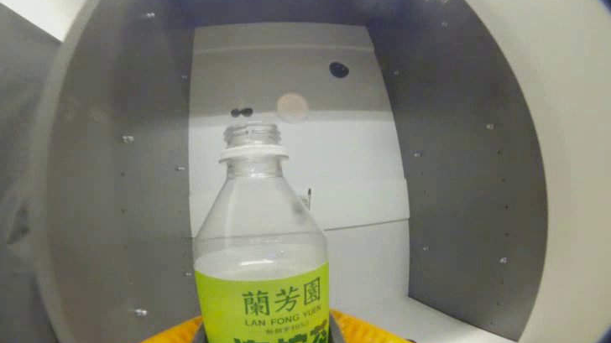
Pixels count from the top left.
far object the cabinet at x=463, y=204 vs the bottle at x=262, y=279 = the cabinet
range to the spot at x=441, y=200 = 31 cm
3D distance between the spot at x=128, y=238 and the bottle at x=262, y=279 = 14 cm
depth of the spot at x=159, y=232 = 22 cm
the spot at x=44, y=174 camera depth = 8 cm
